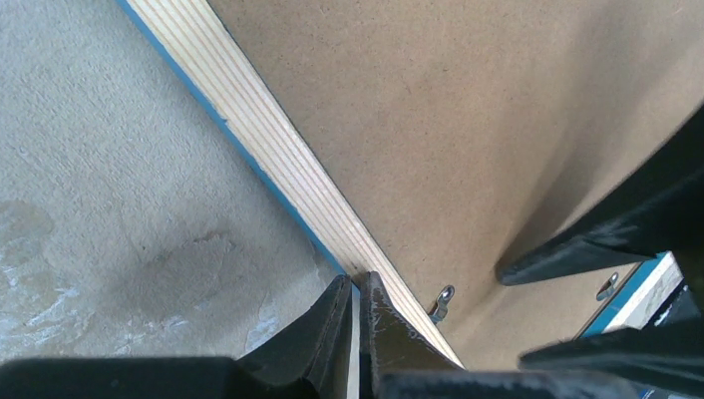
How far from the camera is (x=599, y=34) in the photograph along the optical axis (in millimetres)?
182

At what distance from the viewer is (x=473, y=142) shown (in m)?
0.17

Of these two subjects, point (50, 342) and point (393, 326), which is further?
point (50, 342)

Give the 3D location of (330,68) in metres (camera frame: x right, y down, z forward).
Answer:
(-0.006, -0.040, 0.131)

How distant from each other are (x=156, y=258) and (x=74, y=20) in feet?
0.22

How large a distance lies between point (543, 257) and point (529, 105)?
0.211 feet

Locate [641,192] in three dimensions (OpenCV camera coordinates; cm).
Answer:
(10.5, -0.3, 14.8)

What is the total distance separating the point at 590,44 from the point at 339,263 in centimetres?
14.6

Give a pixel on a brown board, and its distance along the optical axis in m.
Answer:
(471, 97), 0.159 m

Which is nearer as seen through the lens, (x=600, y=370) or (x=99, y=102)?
(x=99, y=102)

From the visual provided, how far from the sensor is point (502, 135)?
0.567 ft

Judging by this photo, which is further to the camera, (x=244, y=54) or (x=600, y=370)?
(x=600, y=370)

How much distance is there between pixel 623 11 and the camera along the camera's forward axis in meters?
0.18

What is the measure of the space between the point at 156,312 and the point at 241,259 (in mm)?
30

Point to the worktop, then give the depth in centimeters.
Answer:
(52, 166), 11.4 centimeters

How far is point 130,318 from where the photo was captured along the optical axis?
0.441 ft

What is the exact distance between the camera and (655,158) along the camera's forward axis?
14.7 centimetres

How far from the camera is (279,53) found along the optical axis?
12.3cm

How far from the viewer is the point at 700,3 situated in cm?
21.1
